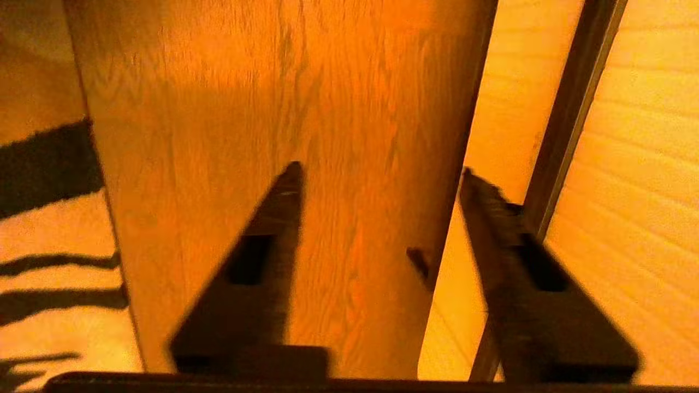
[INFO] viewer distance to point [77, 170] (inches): 17.7
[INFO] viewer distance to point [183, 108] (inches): 17.8
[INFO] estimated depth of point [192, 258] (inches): 21.0
